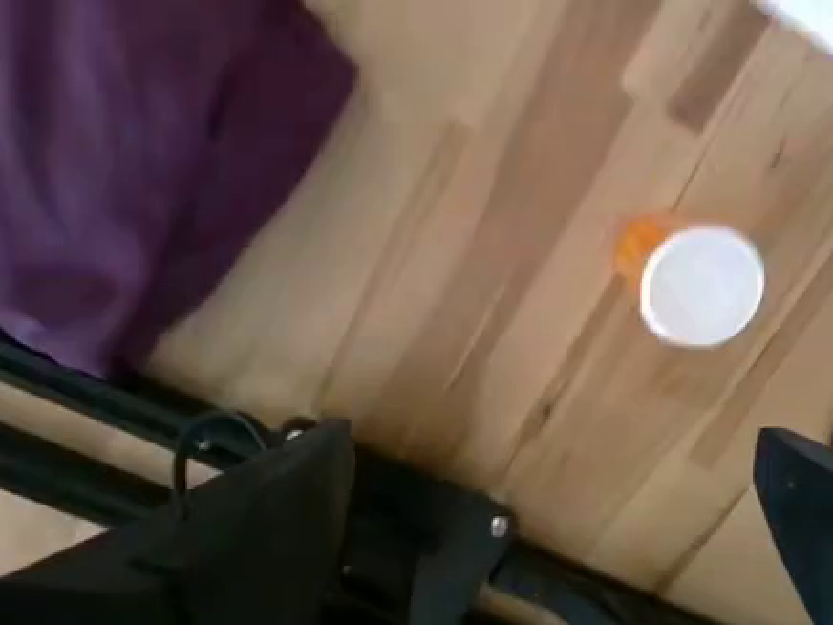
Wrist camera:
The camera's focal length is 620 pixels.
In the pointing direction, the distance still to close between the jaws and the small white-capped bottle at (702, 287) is 13.2 centimetres.
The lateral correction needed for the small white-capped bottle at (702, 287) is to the right.
